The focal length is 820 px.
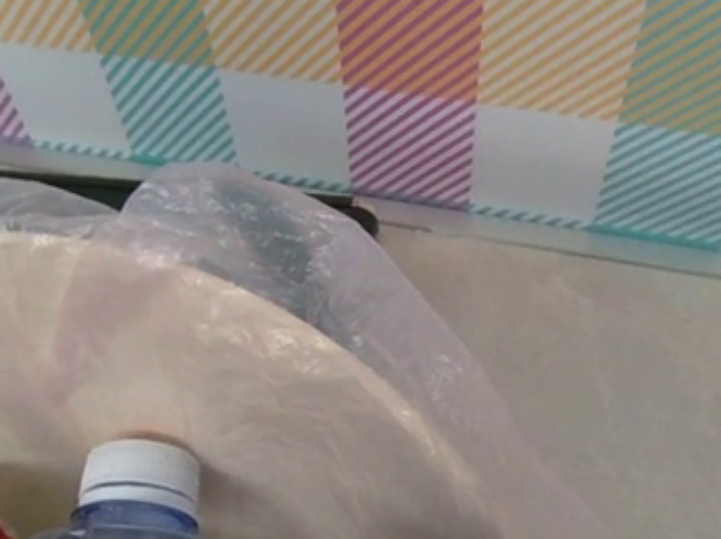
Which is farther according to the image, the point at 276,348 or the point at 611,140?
the point at 611,140

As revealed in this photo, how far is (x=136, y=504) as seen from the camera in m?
0.219

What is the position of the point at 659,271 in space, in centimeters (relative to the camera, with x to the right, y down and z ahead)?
(19.6, 0.2, 53.3)

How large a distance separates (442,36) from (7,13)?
11.71 inches

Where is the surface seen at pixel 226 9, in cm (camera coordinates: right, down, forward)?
(-8.2, -15.9, 52.5)

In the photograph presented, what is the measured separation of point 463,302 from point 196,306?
375mm

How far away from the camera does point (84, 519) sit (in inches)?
8.49

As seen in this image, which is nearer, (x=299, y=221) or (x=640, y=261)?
(x=299, y=221)

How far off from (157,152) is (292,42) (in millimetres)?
167

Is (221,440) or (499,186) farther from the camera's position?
(499,186)

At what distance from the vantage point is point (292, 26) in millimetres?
521

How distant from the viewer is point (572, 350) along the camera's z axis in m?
0.498

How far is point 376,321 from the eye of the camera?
0.503 feet

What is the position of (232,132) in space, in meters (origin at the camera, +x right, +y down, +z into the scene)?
(-0.091, -0.097, 0.604)

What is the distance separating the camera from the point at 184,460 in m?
0.233

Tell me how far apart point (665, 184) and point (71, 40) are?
1.341ft

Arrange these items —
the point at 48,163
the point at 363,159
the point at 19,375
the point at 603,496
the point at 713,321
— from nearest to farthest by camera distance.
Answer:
the point at 19,375
the point at 603,496
the point at 713,321
the point at 363,159
the point at 48,163

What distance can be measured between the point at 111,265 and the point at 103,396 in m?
0.074

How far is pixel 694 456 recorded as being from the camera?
0.448 meters

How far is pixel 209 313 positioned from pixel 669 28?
0.380 meters

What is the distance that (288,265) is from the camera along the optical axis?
0.160 m

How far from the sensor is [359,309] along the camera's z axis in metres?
0.154

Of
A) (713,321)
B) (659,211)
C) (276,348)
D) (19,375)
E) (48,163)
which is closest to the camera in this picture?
(276,348)
